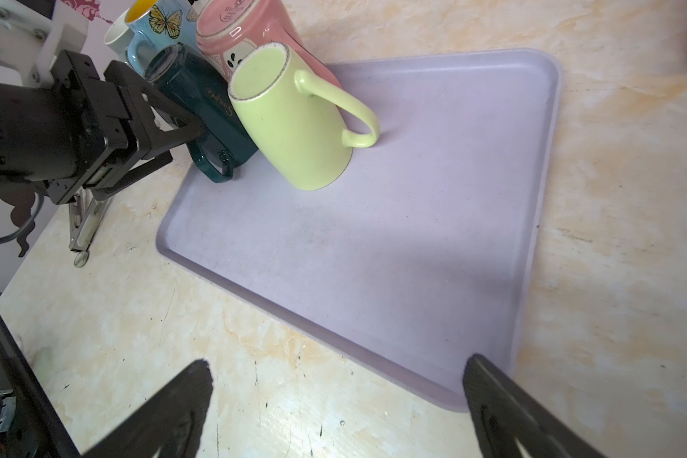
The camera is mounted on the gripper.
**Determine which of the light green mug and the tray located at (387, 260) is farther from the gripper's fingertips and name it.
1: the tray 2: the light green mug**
2

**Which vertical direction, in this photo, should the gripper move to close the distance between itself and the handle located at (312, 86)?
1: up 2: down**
1

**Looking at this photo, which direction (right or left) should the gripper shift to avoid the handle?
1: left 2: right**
2

